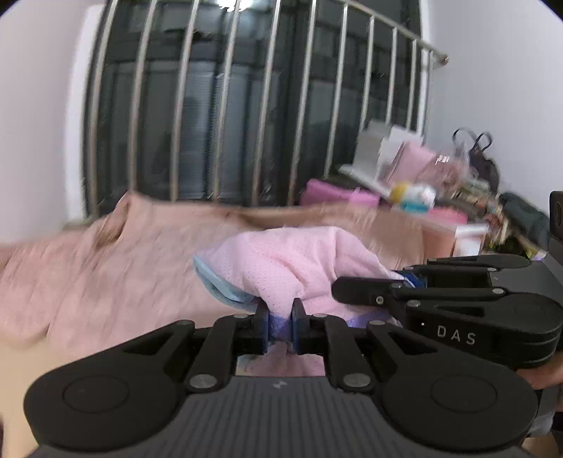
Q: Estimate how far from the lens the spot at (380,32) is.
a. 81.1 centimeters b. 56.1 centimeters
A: a
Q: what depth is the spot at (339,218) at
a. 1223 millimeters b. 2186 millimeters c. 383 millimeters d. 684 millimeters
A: d
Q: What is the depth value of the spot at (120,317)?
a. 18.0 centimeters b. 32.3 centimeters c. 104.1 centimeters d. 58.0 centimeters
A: b
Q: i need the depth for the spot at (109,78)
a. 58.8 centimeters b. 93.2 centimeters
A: a
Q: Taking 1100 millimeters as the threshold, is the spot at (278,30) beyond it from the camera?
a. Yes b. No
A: b
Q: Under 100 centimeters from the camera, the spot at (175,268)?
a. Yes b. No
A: a
